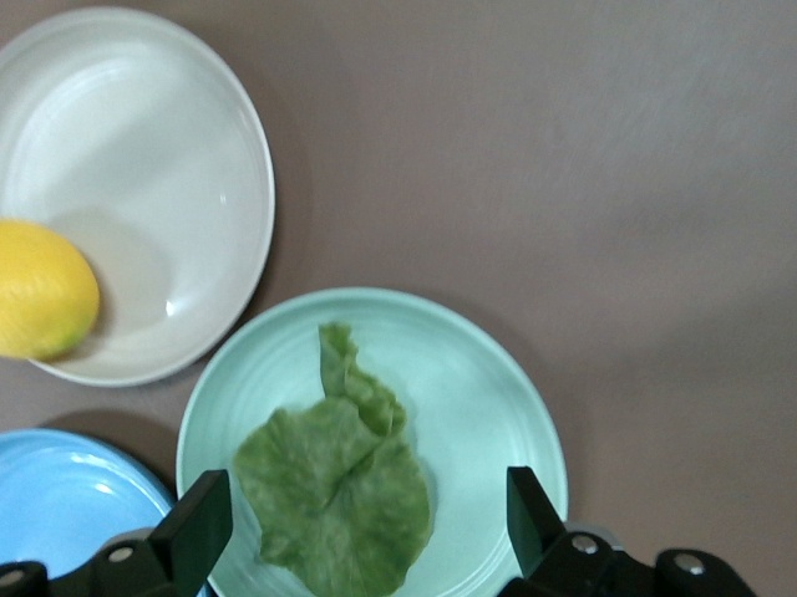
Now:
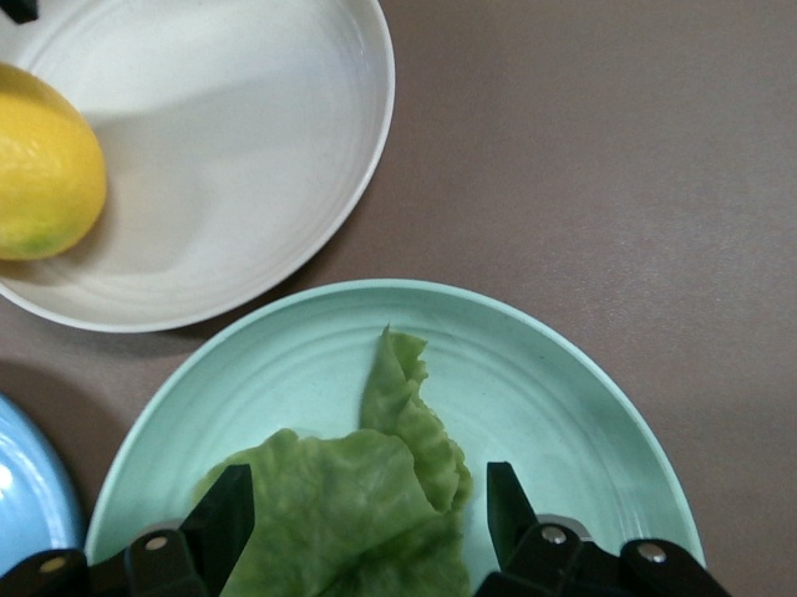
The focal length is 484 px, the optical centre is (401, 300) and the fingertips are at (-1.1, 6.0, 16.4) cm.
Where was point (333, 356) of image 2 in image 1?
[293, 350]
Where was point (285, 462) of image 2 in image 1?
[284, 428]
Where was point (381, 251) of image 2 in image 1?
[306, 261]
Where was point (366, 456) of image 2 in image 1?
[329, 415]
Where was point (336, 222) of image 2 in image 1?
[264, 252]
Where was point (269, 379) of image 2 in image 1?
[257, 378]
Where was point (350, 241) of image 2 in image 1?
[281, 260]
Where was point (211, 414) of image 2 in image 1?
[227, 411]
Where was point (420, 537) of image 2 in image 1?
[378, 455]
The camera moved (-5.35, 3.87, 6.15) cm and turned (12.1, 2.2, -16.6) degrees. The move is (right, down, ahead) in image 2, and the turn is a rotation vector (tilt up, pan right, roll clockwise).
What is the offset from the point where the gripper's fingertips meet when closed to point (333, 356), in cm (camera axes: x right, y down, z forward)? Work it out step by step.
Same point in image 1: (293, 350)
Lens distortion: small
Corrected for the turn = (293, 350) rotated by (-12.1, -2.2, 16.6) degrees = (243, 419)
Parallax in x = 243 - 333 = -90 px
Pixels from centre = 243 - 401 = -158 px
Depth = (focal length * move right - pixels from centre * move ahead) / parallax = (484 * (-5.35) - (-158) * 6.15) / (-90) = (-2589.4 - (-971.7)) / (-90) = -1617.7 / (-90) = 18.0 cm
Right of the camera = (x - centre x) * depth / focal length = (333 - 401) * 18.0 / 484 = -2.5 cm
Down from the camera = (y - centre y) * depth / focal length = (356 - 300) * 18.0 / 484 = 2.1 cm
Offset = (right, down, depth) - fingertips = (-2.5, 2.1, 18.0) - (-1.1, 6.0, 16.4) = (-1.4, -3.9, 1.6) cm
Between the fingers? no
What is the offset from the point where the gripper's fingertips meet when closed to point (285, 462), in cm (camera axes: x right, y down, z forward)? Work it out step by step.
Same point in image 1: (284, 428)
Lens distortion: small
Corrected for the turn = (284, 428) rotated by (-12.1, -2.2, 16.6) degrees = (204, 500)
Parallax in x = 204 - 285 = -81 px
Pixels from centre = 204 - 401 = -197 px
Depth = (focal length * move right - pixels from centre * move ahead) / parallax = (484 * (-5.35) - (-197) * 6.15) / (-81) = (-2589.4 - (-1211.55)) / (-81) = -1377.85 / (-81) = 17.0 cm
Right of the camera = (x - centre x) * depth / focal length = (285 - 401) * 17.0 / 484 = -4.1 cm
Down from the camera = (y - centre y) * depth / focal length = (462 - 300) * 17.0 / 484 = 5.7 cm
Offset = (right, down, depth) - fingertips = (-4.1, 5.7, 17.0) - (-1.1, 6.0, 16.4) = (-3.0, -0.3, 0.6) cm
Between the fingers? maybe
